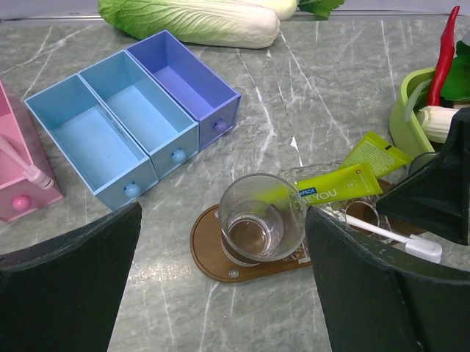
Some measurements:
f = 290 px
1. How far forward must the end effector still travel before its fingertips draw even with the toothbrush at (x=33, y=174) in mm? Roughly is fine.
111 millimeters
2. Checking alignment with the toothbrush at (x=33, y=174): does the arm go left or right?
left
